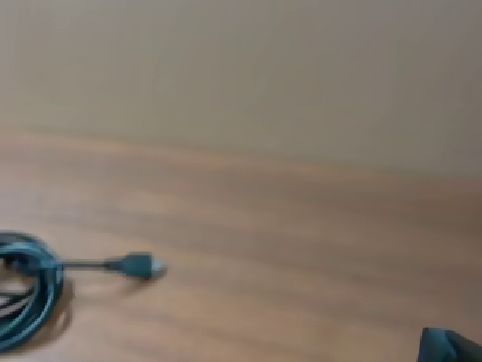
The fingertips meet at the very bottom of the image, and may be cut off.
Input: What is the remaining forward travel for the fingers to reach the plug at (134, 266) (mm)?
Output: About 272 mm.
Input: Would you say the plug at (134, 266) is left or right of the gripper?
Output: Left.
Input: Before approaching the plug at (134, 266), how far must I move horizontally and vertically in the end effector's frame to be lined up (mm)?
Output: 58 mm left, 170 mm down.
